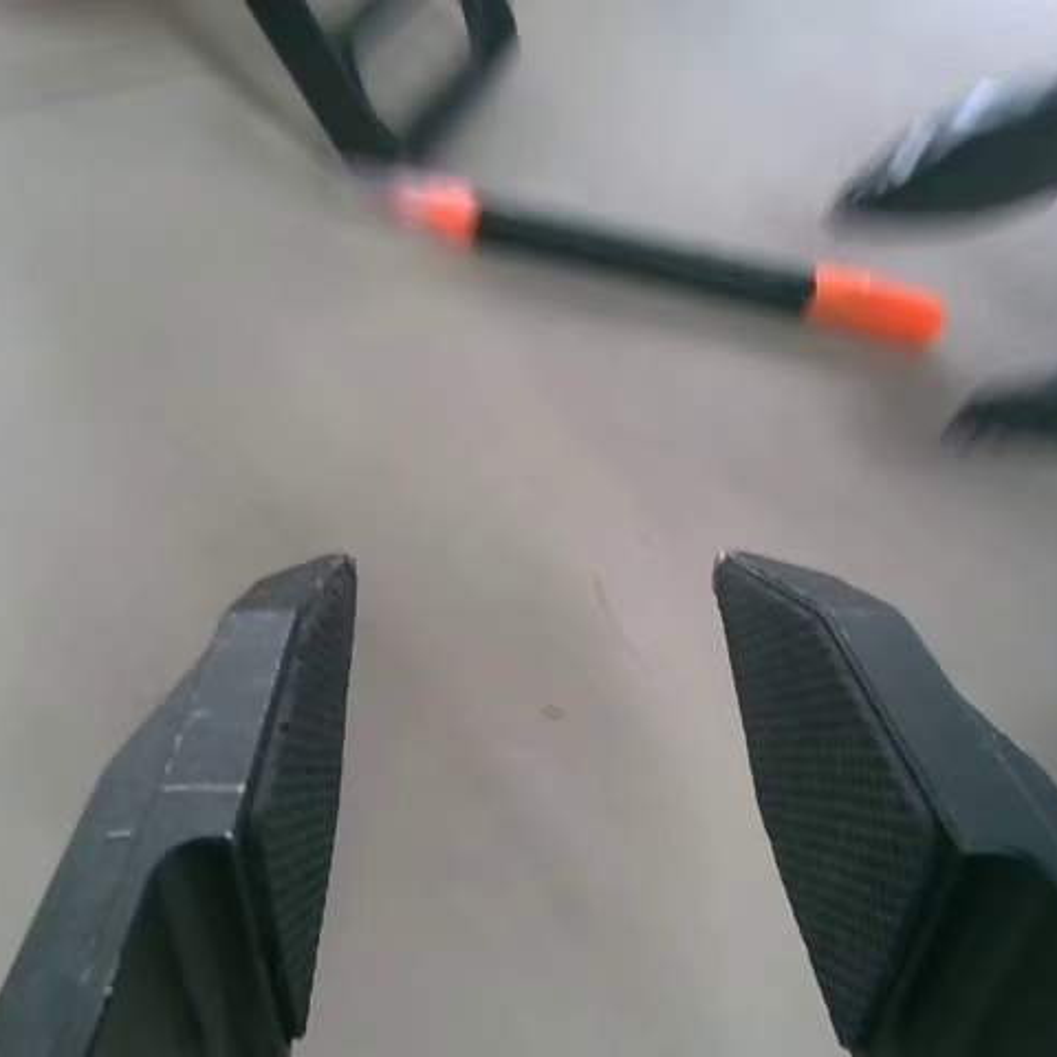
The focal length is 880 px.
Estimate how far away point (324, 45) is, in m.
0.19
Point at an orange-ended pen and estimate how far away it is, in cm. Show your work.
Pixel: (835, 298)
Opposite edges: (390, 196), (943, 323)
Apparent size = √((943 - 390)² + (323 - 196)²) = 567 px
Physical size ≈ 13.0 cm
Depth = focal length · physical size / apparent size = 880 · 13.0 / 567 = 20.2 cm
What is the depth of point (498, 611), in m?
0.15
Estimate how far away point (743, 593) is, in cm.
9.6
